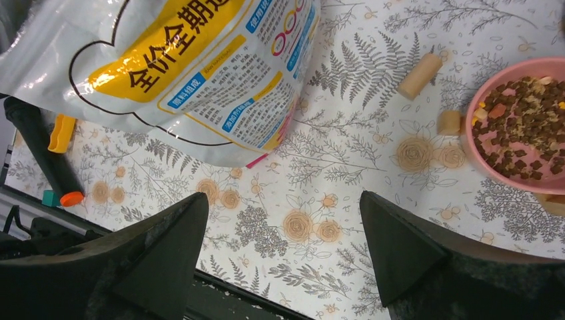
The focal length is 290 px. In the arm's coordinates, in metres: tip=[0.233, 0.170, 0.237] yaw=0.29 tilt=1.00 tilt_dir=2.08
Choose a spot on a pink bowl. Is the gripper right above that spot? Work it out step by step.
Pink bowl: pixel (533, 65)
Where the gripper would land: (345, 193)
Offset right in the image ≈ 0.187 m
Offset up in the image ≈ 0.120 m
Image right, in the arm's axes = (cos(yaw), sin(yaw)) = (cos(0.29), sin(0.29)) = (0.958, 0.286)
Image up, in the arm's axes = (-sin(yaw), cos(yaw)) = (-0.286, 0.958)
Move = offset right × image right + offset up × image up = 0.187 × (0.958, 0.286) + 0.120 × (-0.286, 0.958) = (0.145, 0.168) m
New position = tip + move = (0.233, 0.170) + (0.145, 0.168) = (0.378, 0.338) m
Distance to move = √(0.145² + 0.168²) = 0.222 m
Lined up (within 0.02 m)? 0.222 ≥ 0.02, so no
